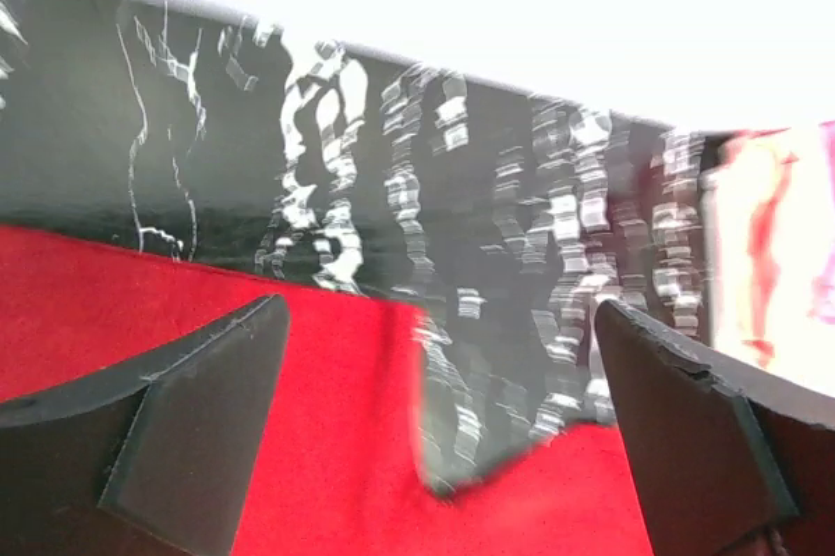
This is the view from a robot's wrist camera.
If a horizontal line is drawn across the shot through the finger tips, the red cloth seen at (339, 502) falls below it.
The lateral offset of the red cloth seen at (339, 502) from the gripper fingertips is 4cm to the left.
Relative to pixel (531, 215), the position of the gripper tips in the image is lower.
